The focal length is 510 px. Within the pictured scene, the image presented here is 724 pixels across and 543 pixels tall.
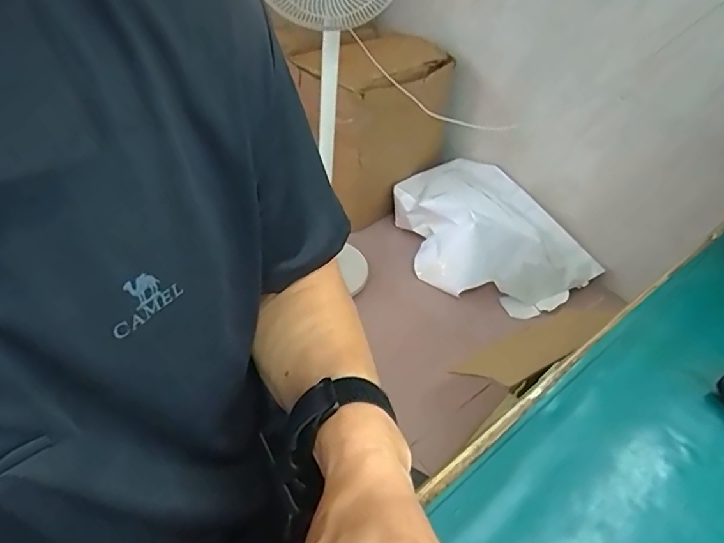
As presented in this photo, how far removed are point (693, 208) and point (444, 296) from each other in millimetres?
728

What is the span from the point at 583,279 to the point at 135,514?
151.3cm

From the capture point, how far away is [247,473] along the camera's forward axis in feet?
1.20

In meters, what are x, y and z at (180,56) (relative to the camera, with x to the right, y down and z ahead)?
(-0.079, -0.093, 0.219)

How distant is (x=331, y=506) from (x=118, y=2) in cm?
24.8

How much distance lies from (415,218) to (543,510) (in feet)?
4.66

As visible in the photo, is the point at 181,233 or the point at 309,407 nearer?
the point at 181,233

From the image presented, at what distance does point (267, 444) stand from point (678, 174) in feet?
4.69

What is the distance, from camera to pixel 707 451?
0.37 metres

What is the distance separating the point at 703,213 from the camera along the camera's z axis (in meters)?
1.32

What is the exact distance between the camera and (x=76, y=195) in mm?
191

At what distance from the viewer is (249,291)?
31.4cm

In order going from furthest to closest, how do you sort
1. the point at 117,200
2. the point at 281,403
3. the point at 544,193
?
the point at 544,193 > the point at 281,403 > the point at 117,200

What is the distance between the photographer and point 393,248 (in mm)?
1798

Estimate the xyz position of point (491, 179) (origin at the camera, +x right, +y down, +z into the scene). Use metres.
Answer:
(0.448, -0.316, 1.743)

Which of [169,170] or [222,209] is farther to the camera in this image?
[222,209]

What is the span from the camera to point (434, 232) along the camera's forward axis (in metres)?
1.68

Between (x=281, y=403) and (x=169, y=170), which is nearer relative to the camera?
(x=169, y=170)

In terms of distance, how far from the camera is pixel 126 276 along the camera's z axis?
8.75 inches

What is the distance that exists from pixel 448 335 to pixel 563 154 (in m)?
0.76

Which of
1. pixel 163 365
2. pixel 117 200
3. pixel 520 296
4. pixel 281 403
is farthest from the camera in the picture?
pixel 520 296

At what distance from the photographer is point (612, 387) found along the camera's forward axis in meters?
0.41

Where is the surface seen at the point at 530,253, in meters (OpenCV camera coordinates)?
(0.514, -0.056, 1.548)
